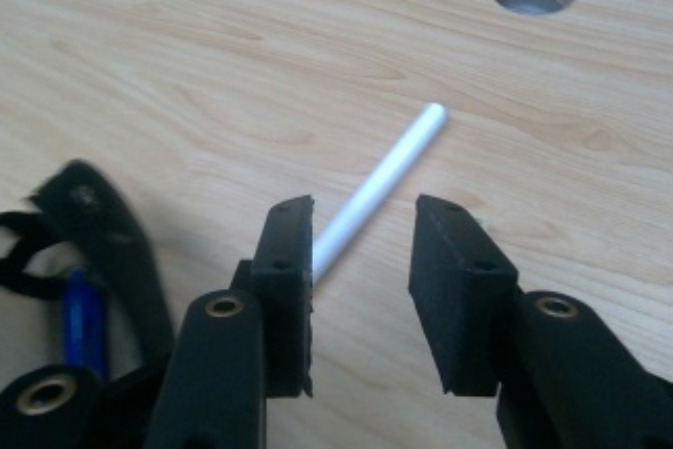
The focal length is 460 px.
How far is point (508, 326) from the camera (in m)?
0.074
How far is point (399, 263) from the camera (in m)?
0.200
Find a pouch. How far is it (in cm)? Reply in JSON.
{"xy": [99, 229], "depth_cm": 15.2}
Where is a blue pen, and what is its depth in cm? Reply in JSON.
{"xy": [87, 322], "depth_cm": 19.8}
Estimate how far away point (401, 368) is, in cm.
17.6
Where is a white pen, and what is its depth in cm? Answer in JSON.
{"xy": [382, 185], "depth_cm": 21.1}
